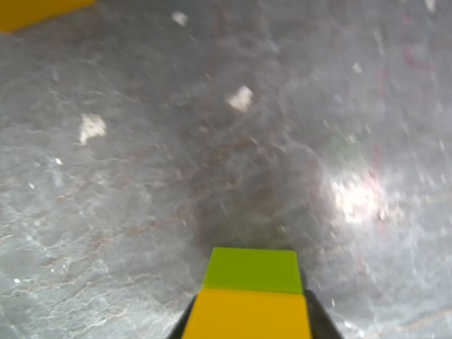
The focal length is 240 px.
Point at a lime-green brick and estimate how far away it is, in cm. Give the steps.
Position in the image: (264, 270)
Endpoints: (208, 266), (299, 272)
Apparent size = √((299 - 208)² + (272 - 266)²) = 91 px
True size ≈ 3.1 cm
Depth = focal length · true size / apparent size = 240 · 3.1 / 91 = 8.2 cm
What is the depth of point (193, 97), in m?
0.076
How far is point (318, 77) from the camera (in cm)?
7.2
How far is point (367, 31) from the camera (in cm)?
6.8
